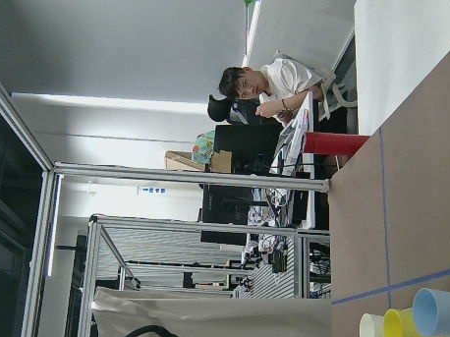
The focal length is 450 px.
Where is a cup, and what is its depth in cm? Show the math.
Position in the image: (443, 313)
Edges: (448, 292), (448, 335)
Apparent span = 335 - 292 = 43 px
Actual span ≈ 6.5 cm
Distance = focal length × actual span / apparent span = 450 × 6.5 / 43 = 68.0 cm
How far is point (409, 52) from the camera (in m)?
1.206
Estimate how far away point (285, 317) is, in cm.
196.9
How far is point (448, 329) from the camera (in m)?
0.676
